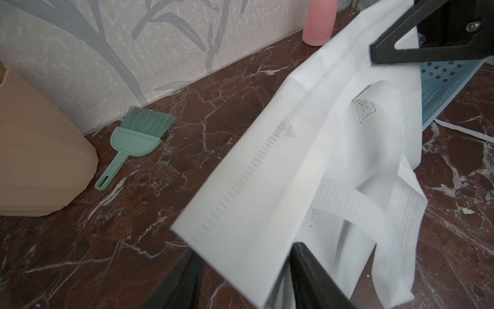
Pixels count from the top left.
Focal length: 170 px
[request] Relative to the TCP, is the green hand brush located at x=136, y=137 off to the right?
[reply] no
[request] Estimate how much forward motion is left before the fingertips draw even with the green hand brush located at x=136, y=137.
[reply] 29.7cm
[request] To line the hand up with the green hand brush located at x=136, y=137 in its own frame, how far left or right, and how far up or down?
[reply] left: 24.5cm and down: 5.7cm
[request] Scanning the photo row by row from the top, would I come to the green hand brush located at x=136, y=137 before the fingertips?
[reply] yes
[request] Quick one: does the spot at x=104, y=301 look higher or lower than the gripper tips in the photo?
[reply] lower
